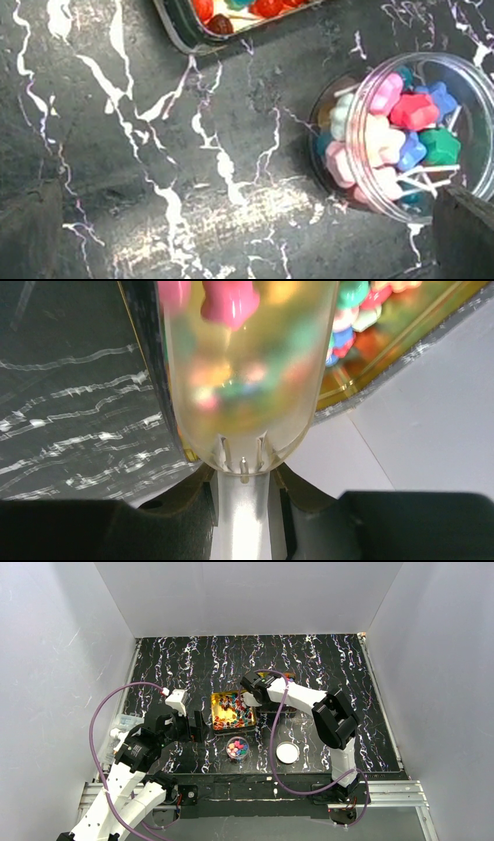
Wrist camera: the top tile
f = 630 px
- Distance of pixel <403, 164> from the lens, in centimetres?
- The camera is 32.2 cm from pixel <403, 164>.
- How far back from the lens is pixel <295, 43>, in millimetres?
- It's 339 mm away.
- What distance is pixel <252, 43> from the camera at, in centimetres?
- Its depth is about 33.2 cm.
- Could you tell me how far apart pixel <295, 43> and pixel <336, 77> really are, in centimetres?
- I get 3.0 cm.
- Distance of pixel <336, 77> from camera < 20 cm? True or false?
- False
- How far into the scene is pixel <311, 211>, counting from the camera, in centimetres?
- It's 34.3 cm away.
